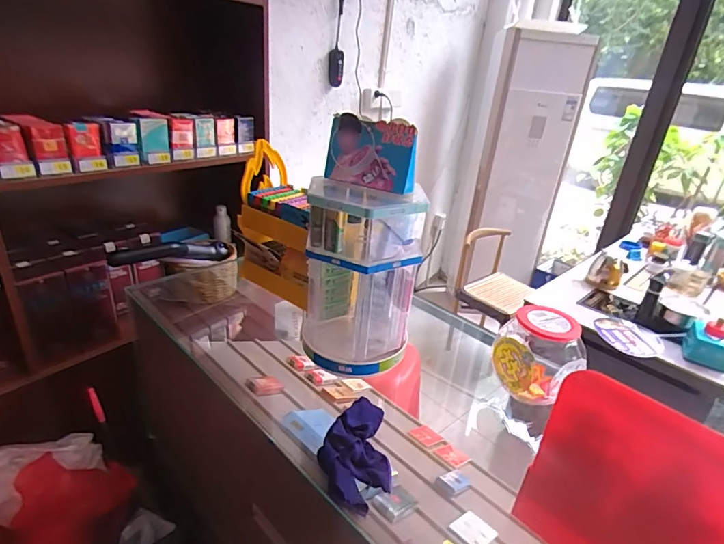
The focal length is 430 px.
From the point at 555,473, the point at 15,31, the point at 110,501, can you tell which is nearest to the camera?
the point at 555,473

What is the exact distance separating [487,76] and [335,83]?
1.230 m

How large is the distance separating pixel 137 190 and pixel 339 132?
93.4 cm

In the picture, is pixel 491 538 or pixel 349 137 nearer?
pixel 349 137

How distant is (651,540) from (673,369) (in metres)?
1.183

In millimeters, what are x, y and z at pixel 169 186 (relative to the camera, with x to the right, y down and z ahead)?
(-616, -275, 1385)

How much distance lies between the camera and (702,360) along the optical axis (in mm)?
1400

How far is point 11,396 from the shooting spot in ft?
3.396

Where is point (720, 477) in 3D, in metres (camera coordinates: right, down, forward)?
(0.320, 0.183, 0.386)

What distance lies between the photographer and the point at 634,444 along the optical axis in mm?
429

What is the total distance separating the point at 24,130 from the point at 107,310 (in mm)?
453

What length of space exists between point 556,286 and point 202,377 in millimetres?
1455

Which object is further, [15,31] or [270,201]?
[15,31]

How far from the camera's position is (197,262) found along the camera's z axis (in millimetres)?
1323

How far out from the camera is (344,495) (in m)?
0.567

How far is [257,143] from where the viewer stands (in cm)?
102.0

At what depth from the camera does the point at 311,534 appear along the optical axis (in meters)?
1.212

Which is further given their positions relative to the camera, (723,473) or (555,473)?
(555,473)

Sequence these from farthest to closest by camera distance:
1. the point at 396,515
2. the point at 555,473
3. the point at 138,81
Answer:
the point at 138,81 → the point at 396,515 → the point at 555,473

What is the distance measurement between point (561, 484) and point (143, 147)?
3.632 ft

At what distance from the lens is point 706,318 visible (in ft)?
4.955

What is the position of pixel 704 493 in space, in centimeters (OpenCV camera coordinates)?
(31.2, 20.2, 39.4)

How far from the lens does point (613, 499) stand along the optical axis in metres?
0.461
